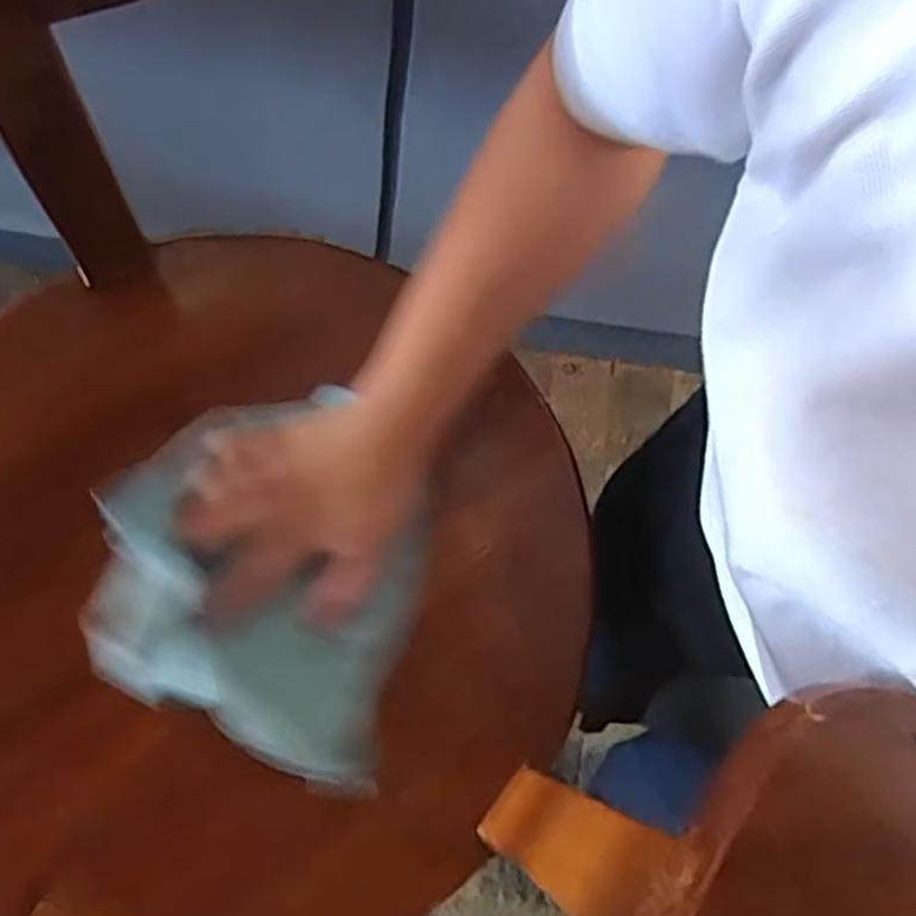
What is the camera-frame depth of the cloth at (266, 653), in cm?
45.0
